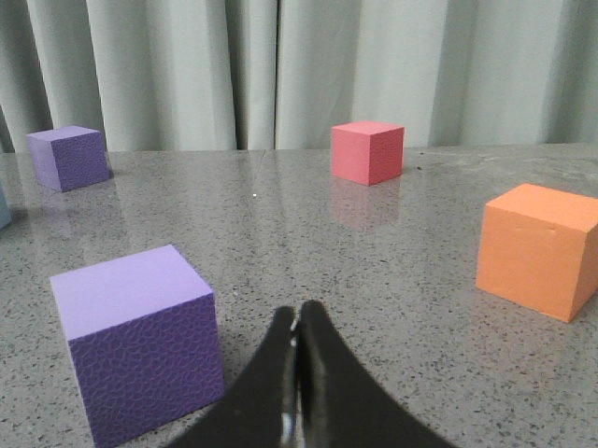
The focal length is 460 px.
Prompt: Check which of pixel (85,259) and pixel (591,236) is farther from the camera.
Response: Pixel (85,259) is the farther one.

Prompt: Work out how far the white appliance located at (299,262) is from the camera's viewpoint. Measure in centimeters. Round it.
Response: I'd need a view that shows the white appliance, and this one doesn't.

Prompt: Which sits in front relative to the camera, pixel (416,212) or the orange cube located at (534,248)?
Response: Looks like the orange cube located at (534,248).

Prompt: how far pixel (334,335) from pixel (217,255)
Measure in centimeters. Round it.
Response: Roughly 29 cm.

